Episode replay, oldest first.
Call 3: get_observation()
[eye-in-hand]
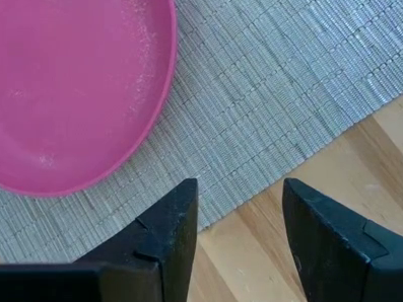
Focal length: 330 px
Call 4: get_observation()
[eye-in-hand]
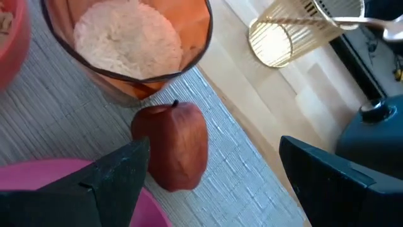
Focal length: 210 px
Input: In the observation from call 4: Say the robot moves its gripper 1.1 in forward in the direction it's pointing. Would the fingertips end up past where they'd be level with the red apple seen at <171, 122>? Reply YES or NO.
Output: NO
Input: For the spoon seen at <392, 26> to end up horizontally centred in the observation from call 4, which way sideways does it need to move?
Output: left
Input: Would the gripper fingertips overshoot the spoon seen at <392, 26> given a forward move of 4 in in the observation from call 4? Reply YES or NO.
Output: YES
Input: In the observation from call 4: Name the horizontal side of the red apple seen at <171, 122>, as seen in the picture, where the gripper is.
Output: right
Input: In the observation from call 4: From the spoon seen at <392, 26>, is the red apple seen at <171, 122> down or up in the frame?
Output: down
